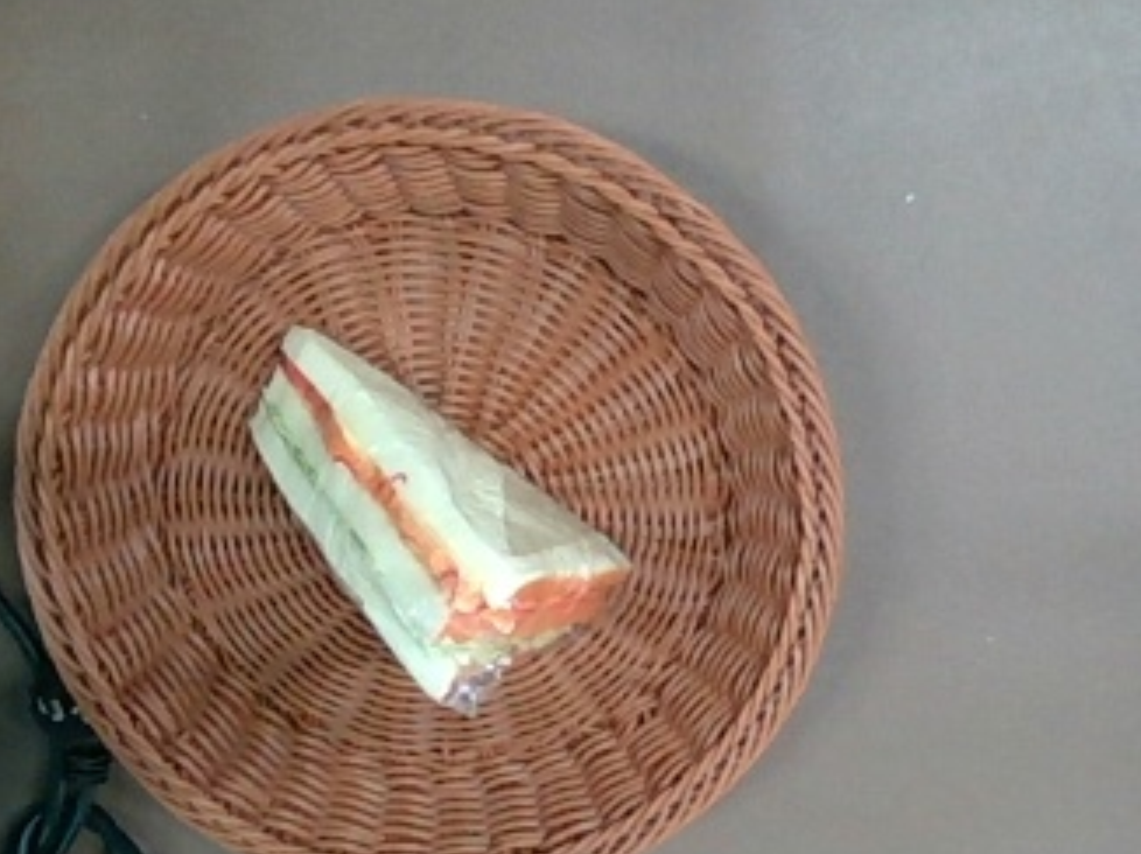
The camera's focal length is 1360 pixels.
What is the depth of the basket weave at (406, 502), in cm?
47.8
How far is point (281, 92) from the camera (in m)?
0.50
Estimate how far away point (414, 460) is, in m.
0.44
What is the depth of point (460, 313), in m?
0.50
